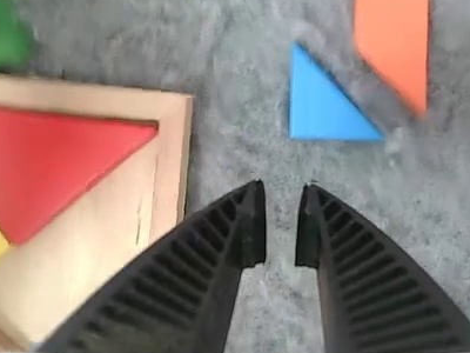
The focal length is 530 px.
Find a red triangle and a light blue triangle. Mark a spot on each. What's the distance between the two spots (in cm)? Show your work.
Red triangle: at (25, 164), depth ≈ 19.1 cm
Light blue triangle: at (322, 113), depth ≈ 18.9 cm
Gap across the image ≈ 10.8 cm
Depth gap = 19.1 - 18.9 = 0.2 cm
Total distance = sqrt(gap across the image^2 + depth gap^2) = sqrt(10.8^2 + 0.2^2) = 10.8 cm
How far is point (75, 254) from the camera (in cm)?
20.0
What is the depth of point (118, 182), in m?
0.198
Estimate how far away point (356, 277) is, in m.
0.099
